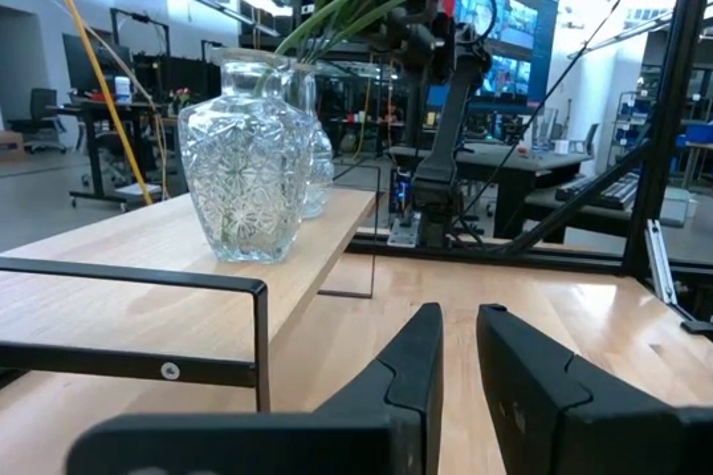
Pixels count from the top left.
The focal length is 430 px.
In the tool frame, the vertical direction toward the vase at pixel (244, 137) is up.
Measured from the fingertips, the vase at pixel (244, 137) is 190 millimeters away.
